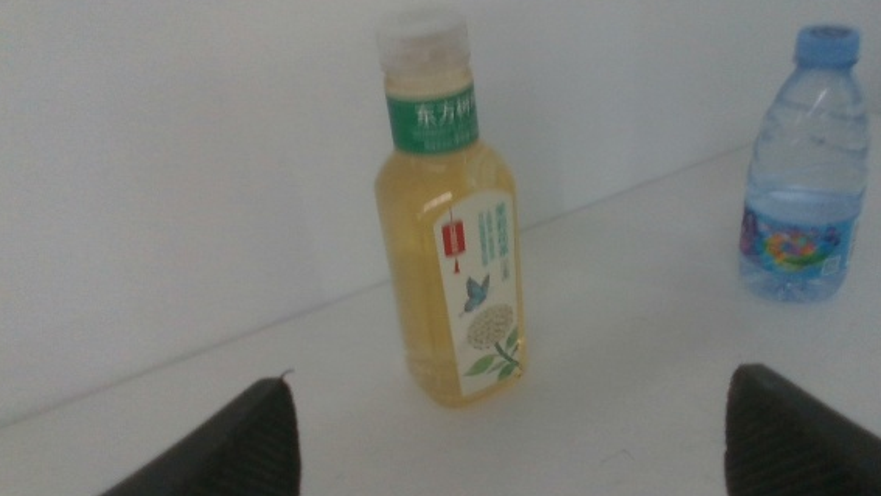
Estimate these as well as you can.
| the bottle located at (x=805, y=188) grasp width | 62 millimeters. |
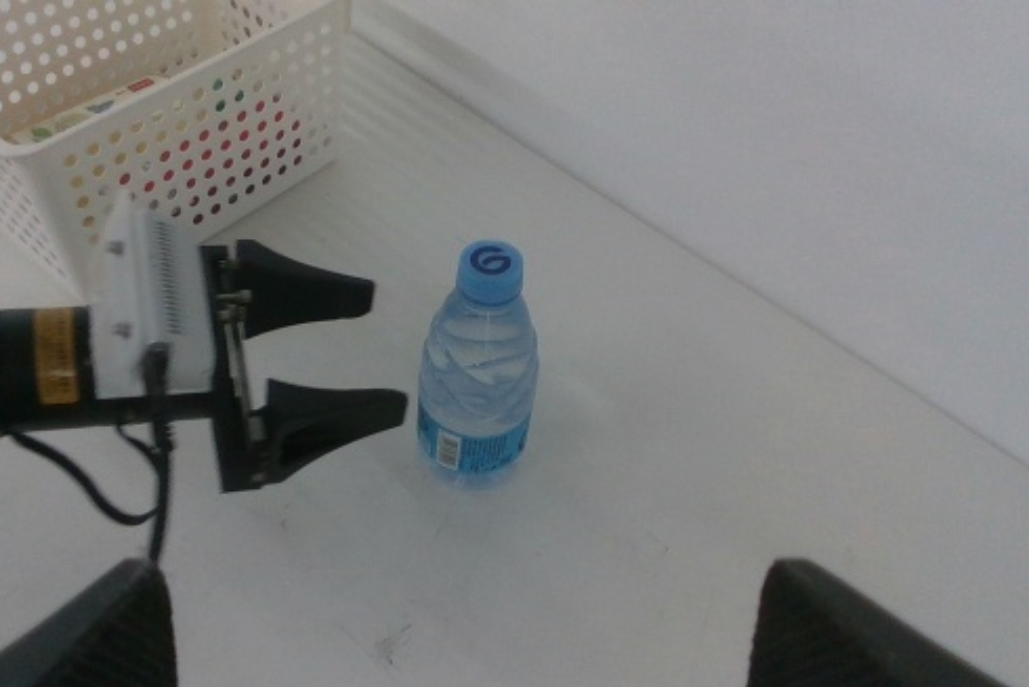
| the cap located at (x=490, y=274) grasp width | 30 millimeters. |
